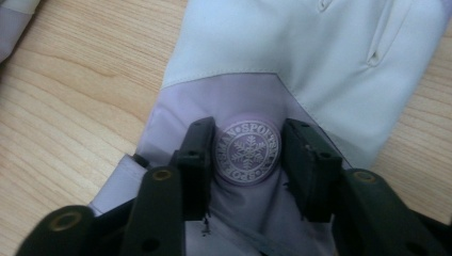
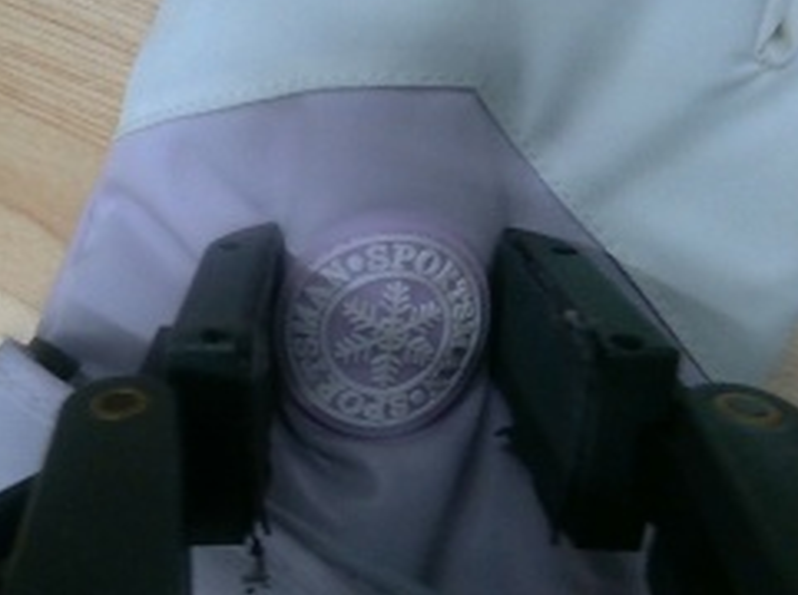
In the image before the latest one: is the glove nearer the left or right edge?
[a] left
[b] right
b
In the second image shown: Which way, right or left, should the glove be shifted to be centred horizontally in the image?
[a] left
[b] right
a
